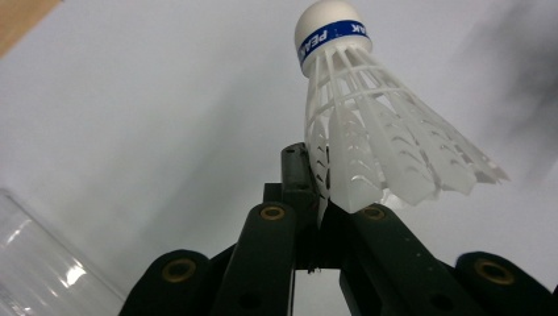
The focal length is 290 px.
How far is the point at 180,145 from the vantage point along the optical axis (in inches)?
9.57

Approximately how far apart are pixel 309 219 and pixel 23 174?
0.881 ft

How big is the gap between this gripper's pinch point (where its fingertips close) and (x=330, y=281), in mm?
153

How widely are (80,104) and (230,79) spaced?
132mm

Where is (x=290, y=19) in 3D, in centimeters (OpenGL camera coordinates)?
(1.2, 12.9, -26.5)

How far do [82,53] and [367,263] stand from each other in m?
0.296

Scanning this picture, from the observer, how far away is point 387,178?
0.245 ft

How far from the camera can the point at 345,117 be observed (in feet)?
0.261

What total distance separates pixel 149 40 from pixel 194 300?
0.263m

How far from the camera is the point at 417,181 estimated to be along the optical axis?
0.072 m

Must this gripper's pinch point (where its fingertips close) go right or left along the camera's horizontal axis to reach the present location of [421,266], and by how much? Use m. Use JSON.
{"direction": "right", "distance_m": 0.018}

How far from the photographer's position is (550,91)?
0.865 ft

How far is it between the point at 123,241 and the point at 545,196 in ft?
1.188

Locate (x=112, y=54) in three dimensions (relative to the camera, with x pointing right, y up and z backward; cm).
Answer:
(-14.8, 9.2, -25.3)

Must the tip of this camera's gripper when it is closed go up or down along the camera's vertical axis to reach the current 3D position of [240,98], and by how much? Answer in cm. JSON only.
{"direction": "up", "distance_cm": 5.9}

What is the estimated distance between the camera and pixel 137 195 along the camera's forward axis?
236 millimetres

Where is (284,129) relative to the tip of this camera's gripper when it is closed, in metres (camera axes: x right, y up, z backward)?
(-0.004, 0.031, -0.136)

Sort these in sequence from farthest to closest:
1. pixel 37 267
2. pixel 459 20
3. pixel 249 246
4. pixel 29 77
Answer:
pixel 459 20, pixel 29 77, pixel 37 267, pixel 249 246

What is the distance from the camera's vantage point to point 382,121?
0.078 metres

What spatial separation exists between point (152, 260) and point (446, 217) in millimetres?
248

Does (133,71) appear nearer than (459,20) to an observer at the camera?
Yes

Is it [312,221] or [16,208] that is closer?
[312,221]

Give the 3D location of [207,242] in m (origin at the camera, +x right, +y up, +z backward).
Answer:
(-0.057, -0.069, -0.231)

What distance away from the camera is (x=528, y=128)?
0.844ft

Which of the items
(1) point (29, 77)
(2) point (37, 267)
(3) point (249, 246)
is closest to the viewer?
(3) point (249, 246)

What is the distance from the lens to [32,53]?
0.252 metres
